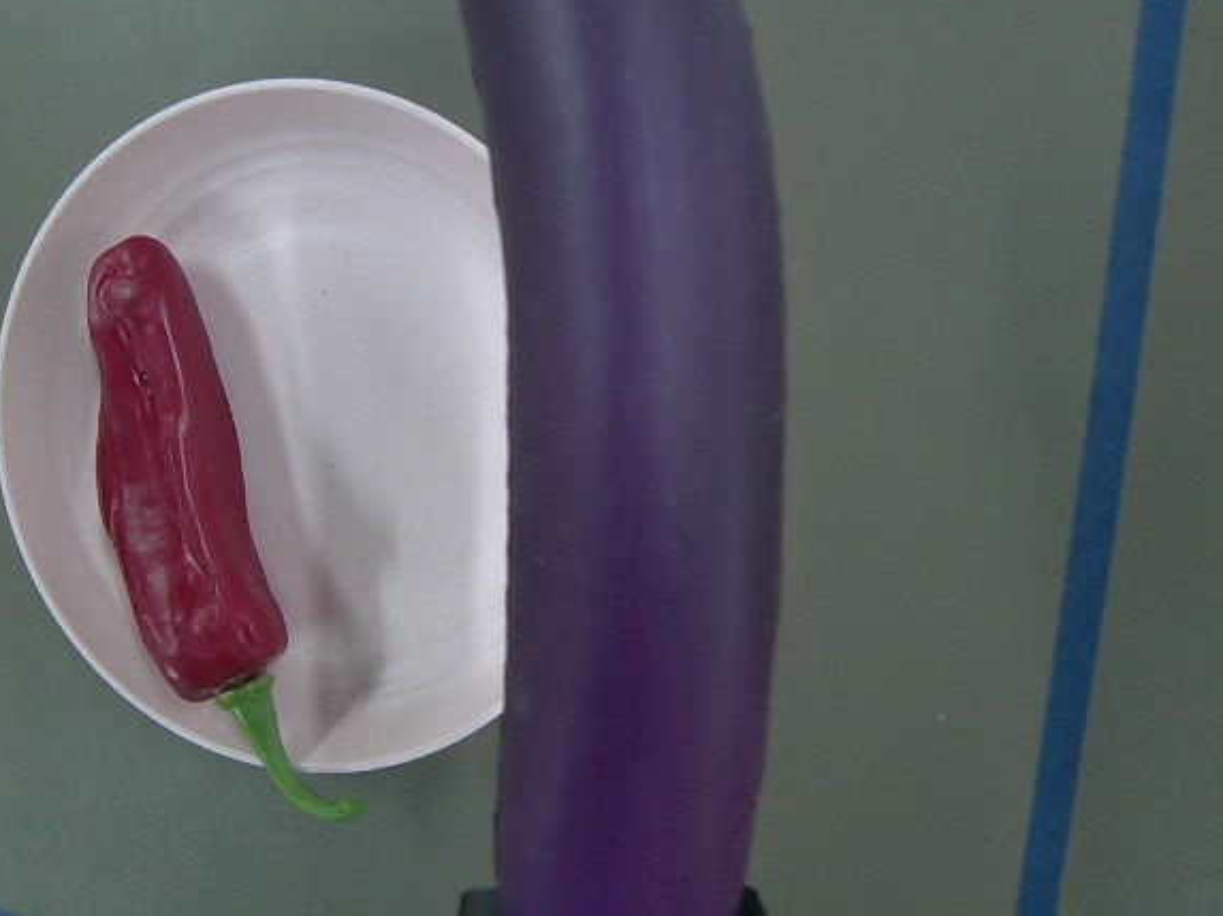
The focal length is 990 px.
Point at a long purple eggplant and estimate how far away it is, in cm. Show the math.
Location: (637, 428)
Endpoints: (510, 405), (785, 399)
Span in pixels = √((785 - 510)² + (405 - 399)²) = 275 px
Actual span ≈ 2.4 cm
Distance = focal length × actual span / span in pixels = 990 × 2.4 / 275 = 8.6 cm
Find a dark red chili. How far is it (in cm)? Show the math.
Location: (178, 487)
Endpoints: (100, 254), (260, 761)
Span in pixels = √((260 - 100)² + (761 - 254)²) = 532 px
Actual span ≈ 16.0 cm
Distance = focal length × actual span / span in pixels = 990 × 16.0 / 532 = 29.8 cm
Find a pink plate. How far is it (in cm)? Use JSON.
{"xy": [370, 278], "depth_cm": 30.3}
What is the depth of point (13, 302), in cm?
30.6
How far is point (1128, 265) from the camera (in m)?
0.255
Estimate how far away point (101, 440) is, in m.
0.306
